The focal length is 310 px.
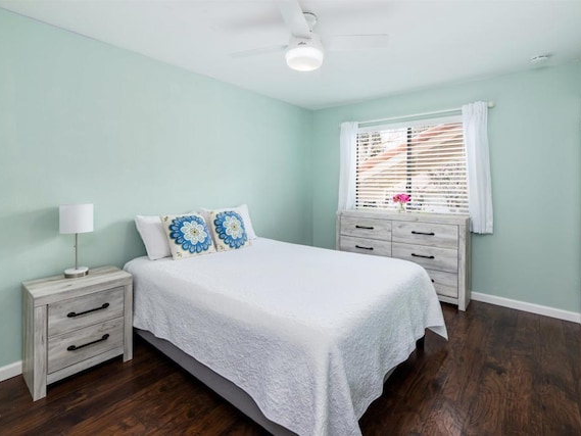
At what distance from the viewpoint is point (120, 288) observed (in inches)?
88.5

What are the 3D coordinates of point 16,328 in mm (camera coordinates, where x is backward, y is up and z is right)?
(-2146, -767, -1902)

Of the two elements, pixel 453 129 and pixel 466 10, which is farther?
pixel 453 129

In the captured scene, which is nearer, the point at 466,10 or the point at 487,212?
the point at 466,10

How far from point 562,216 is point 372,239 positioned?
1.82m

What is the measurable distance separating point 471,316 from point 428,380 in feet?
4.45

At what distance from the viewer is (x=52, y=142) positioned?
2.26m

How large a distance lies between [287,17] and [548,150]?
2.84 m

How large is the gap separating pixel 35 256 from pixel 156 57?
193cm

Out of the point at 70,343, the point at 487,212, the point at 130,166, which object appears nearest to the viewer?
the point at 70,343

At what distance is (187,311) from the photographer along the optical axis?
1941 millimetres

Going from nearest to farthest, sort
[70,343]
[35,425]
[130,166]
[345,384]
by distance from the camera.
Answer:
[345,384] < [35,425] < [70,343] < [130,166]

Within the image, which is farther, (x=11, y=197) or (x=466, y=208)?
(x=466, y=208)

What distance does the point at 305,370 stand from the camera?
4.39ft

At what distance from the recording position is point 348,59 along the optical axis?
9.31ft

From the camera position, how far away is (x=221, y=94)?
3.45 meters

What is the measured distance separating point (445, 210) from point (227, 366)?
3.06 m

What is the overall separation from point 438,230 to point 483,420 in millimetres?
1966

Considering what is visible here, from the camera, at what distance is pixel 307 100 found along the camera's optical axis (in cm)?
422

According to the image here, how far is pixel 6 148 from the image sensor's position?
6.77 feet

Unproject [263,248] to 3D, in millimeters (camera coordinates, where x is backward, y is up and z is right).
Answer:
(-3032, -301, -260)

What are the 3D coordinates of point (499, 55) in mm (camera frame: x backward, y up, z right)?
(-2750, 1433, 1848)

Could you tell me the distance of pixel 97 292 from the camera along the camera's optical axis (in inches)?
83.7
